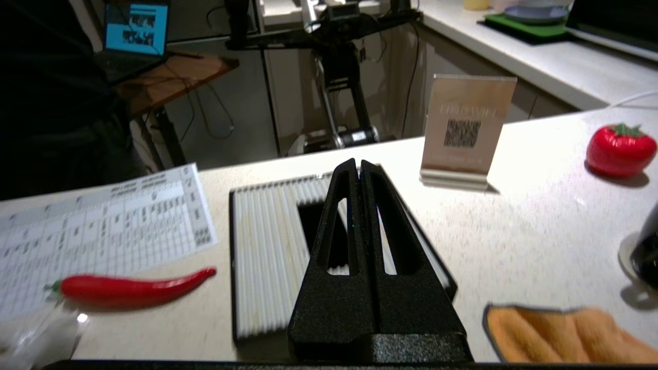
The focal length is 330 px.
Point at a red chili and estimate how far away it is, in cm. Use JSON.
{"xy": [129, 289], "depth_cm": 35.2}
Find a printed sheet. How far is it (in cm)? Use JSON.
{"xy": [98, 216], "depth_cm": 47.5}
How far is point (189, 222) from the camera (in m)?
0.46
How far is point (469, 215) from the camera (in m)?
0.45
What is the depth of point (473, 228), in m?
0.43
